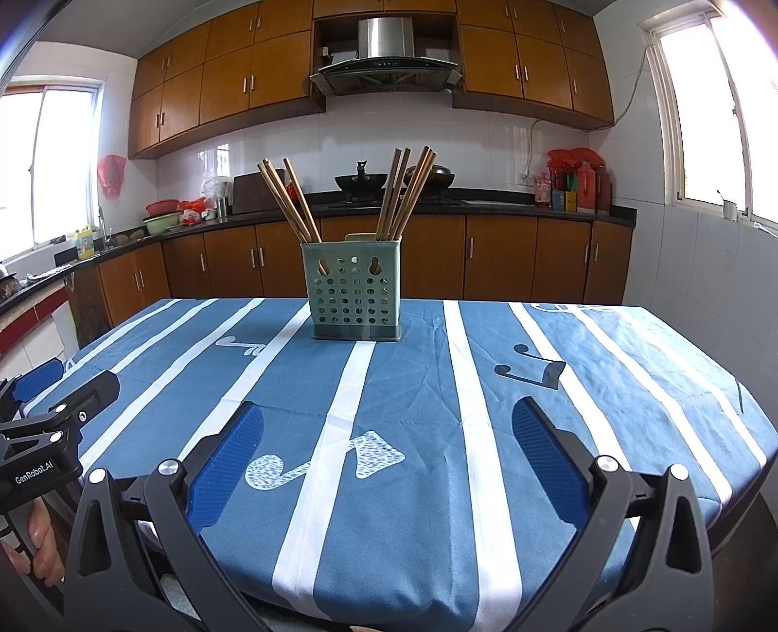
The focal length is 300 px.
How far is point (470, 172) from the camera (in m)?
1.855
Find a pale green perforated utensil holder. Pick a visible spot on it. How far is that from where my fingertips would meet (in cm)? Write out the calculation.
Where the fingertips would meet: pixel (391, 398), depth ≈ 12.9 cm
Pale green perforated utensil holder: pixel (355, 301), depth ≈ 40.9 cm
Forward = object depth − fingertip depth = 40.9 − 12.9 = 28.0 cm
Right of the fingertips ≈ -4.7 cm
Down from the fingertips ≈ -5.6 cm
Straight-line distance = √(forward² + right² + down²) = √(28.0² + (-4.7)² + (-5.6)²) = 28.9 cm
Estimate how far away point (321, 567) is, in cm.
13.9
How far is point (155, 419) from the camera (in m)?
0.249
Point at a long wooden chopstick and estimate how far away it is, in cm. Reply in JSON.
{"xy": [395, 191], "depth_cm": 32.1}
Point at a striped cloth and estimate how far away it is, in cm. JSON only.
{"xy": [390, 501], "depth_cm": 19.3}
